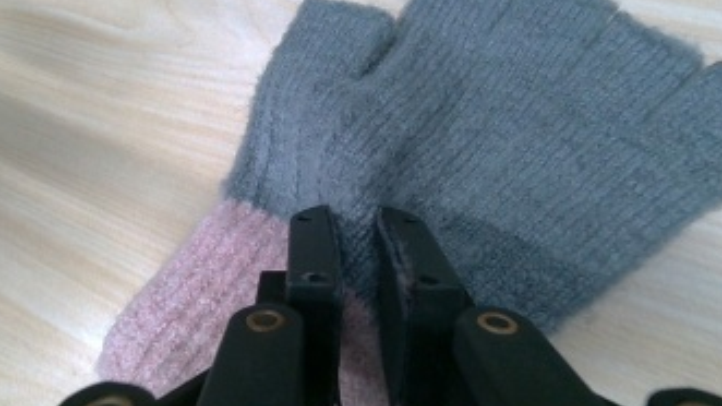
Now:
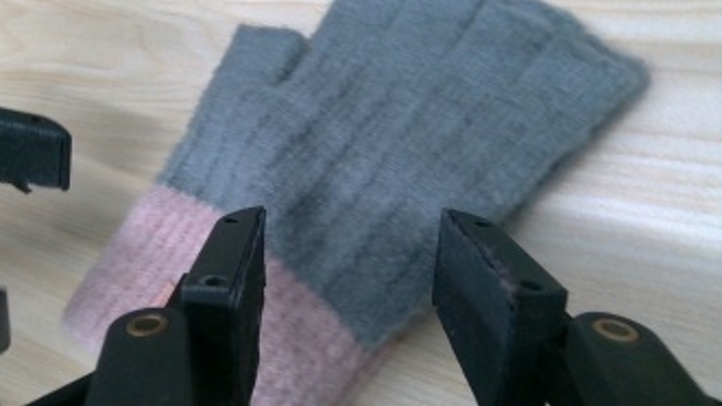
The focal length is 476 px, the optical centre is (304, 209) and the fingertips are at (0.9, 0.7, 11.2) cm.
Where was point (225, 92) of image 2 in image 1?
[291, 81]
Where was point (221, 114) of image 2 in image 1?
[289, 111]
